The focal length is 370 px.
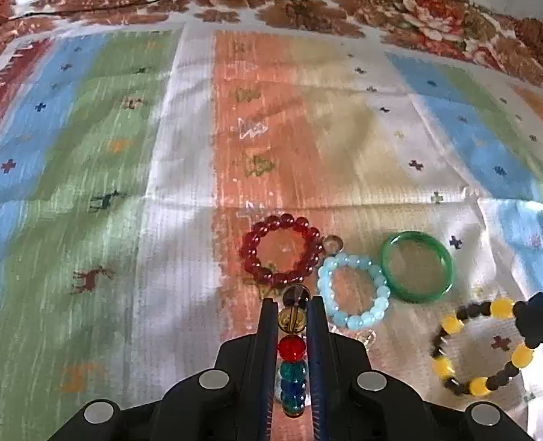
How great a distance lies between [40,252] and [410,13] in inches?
36.08

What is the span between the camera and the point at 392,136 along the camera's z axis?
0.443m

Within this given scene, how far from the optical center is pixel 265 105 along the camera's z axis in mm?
450

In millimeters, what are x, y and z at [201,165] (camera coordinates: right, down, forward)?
(-70, -55, 364)

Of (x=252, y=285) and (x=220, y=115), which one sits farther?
(x=220, y=115)

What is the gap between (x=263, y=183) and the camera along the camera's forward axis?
359 millimetres

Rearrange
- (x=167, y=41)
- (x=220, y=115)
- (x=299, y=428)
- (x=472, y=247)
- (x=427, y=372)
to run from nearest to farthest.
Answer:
(x=299, y=428) → (x=427, y=372) → (x=472, y=247) → (x=220, y=115) → (x=167, y=41)

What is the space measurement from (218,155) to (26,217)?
20.4cm

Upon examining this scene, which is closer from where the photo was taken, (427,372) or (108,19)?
(427,372)

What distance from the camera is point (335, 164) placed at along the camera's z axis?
0.391 meters

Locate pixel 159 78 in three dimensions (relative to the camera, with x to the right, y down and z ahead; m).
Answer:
(-0.152, -0.190, 0.457)

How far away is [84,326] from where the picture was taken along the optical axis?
0.771 feet

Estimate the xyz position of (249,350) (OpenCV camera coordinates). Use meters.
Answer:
(-0.006, 0.034, 0.094)

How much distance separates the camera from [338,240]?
323 mm

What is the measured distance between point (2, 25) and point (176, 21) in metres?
0.400

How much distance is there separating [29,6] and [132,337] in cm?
81.0

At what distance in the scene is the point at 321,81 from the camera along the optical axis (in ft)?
1.673

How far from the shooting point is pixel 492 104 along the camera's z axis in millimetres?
585

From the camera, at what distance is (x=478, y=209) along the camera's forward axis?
37.3 cm

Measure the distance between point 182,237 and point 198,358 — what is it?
0.349ft

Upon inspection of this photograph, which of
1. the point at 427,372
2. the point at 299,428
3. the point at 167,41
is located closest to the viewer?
the point at 299,428

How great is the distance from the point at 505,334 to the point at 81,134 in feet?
1.562

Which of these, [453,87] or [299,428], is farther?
[453,87]
